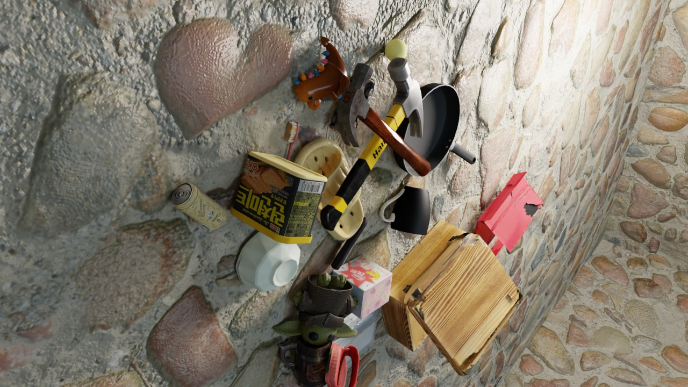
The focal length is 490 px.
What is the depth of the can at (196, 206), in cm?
69.6
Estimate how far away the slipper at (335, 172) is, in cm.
89.9
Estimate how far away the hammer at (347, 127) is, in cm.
86.0
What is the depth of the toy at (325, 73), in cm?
76.8
